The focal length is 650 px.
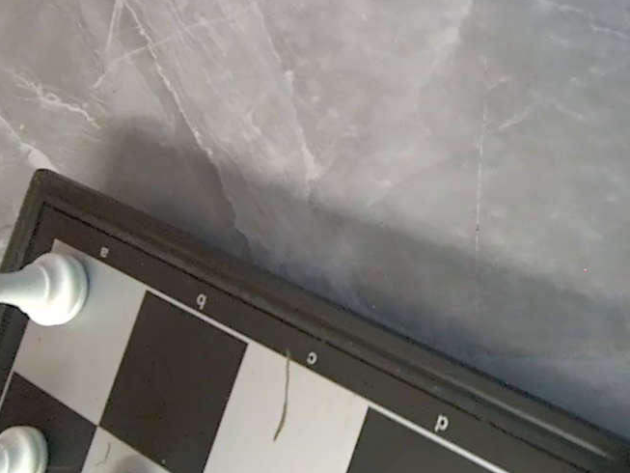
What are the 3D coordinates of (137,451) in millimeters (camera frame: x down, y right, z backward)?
(50, -40, -186)

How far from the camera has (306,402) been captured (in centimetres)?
15.9

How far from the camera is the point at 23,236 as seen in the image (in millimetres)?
217

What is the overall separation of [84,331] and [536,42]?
0.459 ft

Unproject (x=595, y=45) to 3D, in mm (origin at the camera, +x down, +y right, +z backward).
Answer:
(-45, 68, -147)

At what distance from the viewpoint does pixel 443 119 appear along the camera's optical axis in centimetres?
17.0

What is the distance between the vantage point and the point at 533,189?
153 mm

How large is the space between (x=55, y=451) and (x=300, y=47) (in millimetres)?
121

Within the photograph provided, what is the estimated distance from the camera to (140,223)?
0.636 ft

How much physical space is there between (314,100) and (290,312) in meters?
0.061

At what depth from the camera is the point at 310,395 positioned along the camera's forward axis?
15.9cm

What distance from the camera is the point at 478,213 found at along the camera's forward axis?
0.529 feet

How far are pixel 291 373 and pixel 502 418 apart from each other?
0.173 ft

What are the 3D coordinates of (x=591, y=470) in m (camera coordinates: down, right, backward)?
(0.043, 0.054, -0.119)

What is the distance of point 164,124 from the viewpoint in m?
0.225

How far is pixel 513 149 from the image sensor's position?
157 millimetres

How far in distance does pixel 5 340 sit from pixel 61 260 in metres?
0.034
